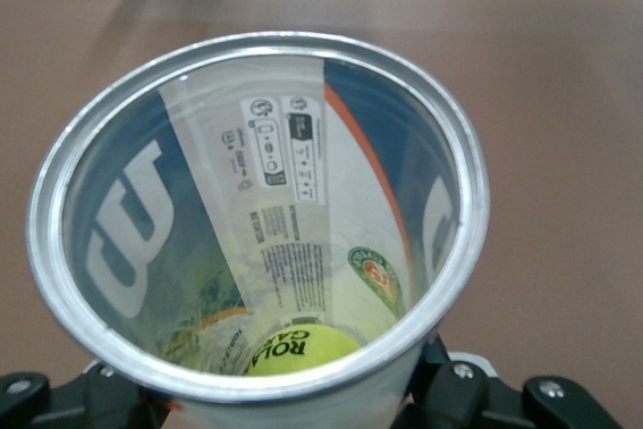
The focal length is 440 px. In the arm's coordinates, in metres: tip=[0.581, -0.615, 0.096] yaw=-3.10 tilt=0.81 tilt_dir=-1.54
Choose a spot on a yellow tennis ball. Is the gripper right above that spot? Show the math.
Yellow tennis ball: pixel (298, 347)
Spot straight below the gripper: (301, 355)
Gap right in the image ≈ -0.002 m
Gap up in the image ≈ 0.004 m
Image right, in the arm's axes = (cos(yaw), sin(yaw)) = (cos(-3.10), sin(-3.10)) = (-0.999, -0.042)
Image up, in the arm's axes = (-sin(yaw), cos(yaw)) = (0.042, -0.999)
Move = gap right · image right + gap up · image up = -0.002 · (-0.999, -0.042) + 0.004 · (0.042, -0.999) = (0.002, -0.004) m
Target = tip + move = (0.581, -0.615) + (0.002, -0.004) = (0.583, -0.619) m
Length of the move = √(0.002² + (-0.004)²) = 0.004 m
Lined up (within 0.02 m)? 0.004 < 0.02, so yes
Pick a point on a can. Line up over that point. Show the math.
Can: pixel (267, 182)
Spot straight below the gripper: (301, 355)
Gap right in the image ≈ -0.009 m
Gap up in the image ≈ 0.037 m
Image right, in the arm's axes = (cos(yaw), sin(yaw)) = (cos(-3.10), sin(-3.10)) = (-0.999, -0.042)
Image up, in the arm's axes = (-sin(yaw), cos(yaw)) = (0.042, -0.999)
Move = gap right · image right + gap up · image up = -0.009 · (-0.999, -0.042) + 0.037 · (0.042, -0.999) = (0.011, -0.037) m
Target = tip + move = (0.581, -0.615) + (0.011, -0.037) = (0.592, -0.652) m
Length of the move = √(0.011² + (-0.037)²) = 0.039 m
Lined up before moving (within 0.02 m)? 0.039 ≥ 0.02, so no
